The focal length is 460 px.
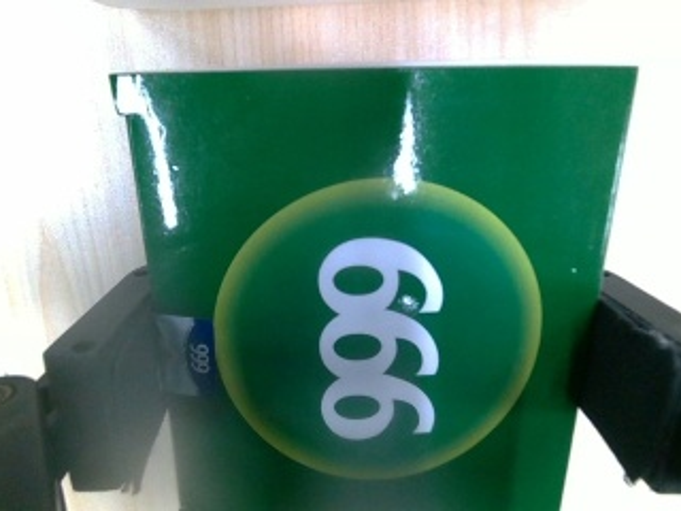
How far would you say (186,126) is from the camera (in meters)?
0.07

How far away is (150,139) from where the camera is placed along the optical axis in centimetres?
6.9

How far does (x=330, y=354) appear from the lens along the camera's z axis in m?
0.08

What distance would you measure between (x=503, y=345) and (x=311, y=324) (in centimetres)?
3.3

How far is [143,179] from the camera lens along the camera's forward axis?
7.2 centimetres

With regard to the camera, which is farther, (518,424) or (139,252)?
(139,252)

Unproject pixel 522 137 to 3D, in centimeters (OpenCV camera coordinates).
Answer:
(2.7, -1.8, 7.0)

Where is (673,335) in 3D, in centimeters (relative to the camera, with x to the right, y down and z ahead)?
(4.9, 1.2, 7.0)

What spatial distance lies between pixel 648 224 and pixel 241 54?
0.14 m

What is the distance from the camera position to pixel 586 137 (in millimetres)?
71

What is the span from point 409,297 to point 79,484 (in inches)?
2.30

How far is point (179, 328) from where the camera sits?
0.08m

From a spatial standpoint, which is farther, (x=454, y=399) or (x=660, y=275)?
(x=660, y=275)

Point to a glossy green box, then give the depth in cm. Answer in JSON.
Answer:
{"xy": [373, 137], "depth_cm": 6.9}

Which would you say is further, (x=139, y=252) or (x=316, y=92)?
(x=139, y=252)

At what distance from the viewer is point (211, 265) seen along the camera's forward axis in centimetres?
7.5

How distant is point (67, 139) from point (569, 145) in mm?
140

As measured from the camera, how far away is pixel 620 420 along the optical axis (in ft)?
0.25
